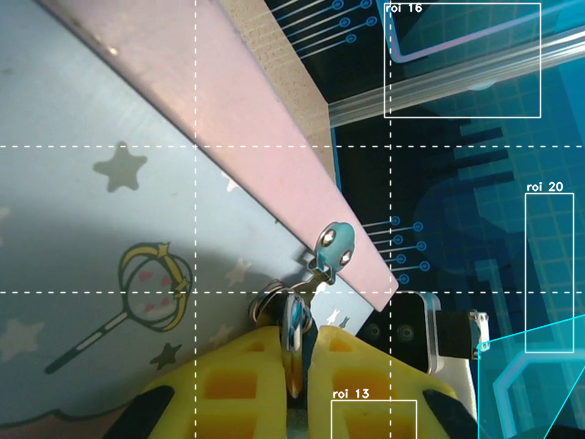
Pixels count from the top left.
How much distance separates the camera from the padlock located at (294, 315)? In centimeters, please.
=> 7.5 cm
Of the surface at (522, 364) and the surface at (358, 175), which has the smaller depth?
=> the surface at (522, 364)
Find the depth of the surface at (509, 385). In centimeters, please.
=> 53.9 cm
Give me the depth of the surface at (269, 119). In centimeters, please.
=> 6.2 cm
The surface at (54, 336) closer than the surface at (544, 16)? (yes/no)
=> yes
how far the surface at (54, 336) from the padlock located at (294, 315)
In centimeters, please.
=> 4.3 cm
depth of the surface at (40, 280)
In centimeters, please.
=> 4.8 cm
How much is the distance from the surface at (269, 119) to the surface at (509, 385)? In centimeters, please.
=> 64.3 cm
